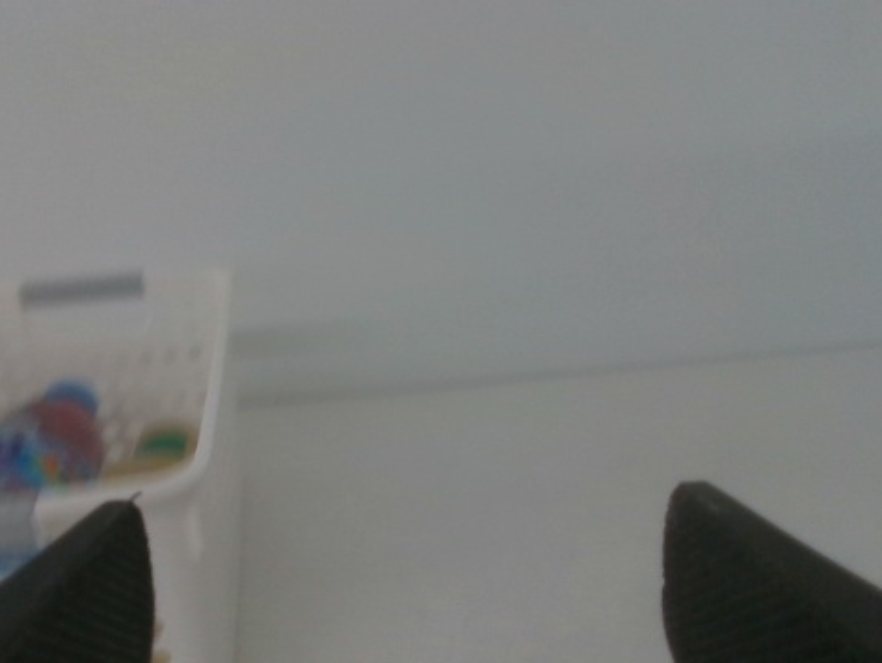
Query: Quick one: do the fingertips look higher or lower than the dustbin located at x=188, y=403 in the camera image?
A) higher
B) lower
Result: B
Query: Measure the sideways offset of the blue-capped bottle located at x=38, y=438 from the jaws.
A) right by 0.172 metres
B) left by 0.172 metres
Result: B
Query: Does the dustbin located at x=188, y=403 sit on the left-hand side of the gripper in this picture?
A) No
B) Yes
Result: B
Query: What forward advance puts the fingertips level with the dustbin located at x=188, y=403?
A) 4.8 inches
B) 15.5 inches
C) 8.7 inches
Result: B
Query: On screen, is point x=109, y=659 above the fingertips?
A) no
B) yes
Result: A
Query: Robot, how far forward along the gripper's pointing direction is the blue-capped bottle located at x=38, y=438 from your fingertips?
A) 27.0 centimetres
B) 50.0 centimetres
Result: A
